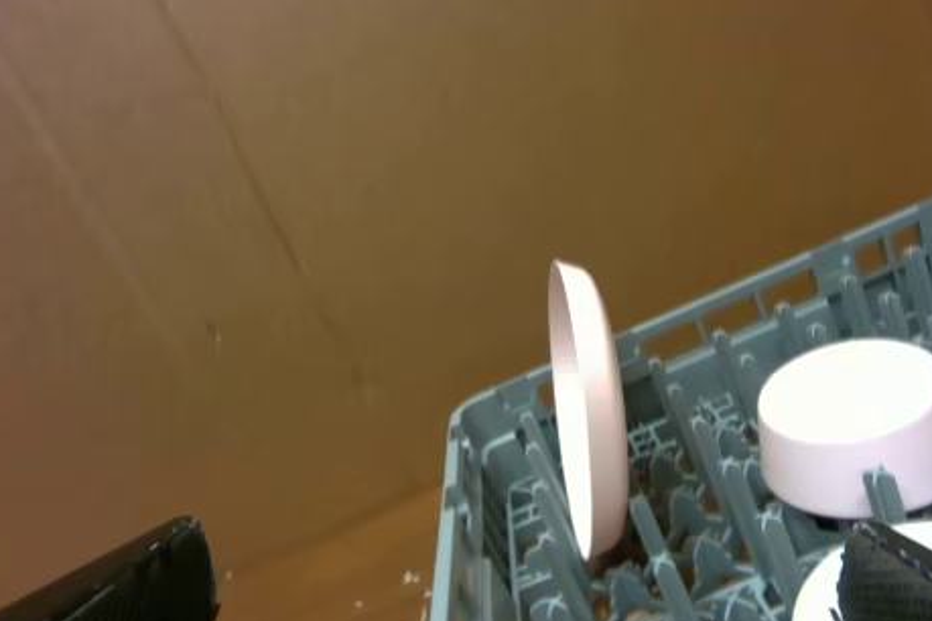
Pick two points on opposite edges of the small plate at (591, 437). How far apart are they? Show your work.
Physical size ≈ 15.7 cm
Edge pixels: (576, 267), (603, 550)
Apparent size = √((603 - 576)² + (550 - 267)²) = 284 px
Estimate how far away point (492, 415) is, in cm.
55.7
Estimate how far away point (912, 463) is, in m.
0.319
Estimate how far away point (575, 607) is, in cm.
36.0
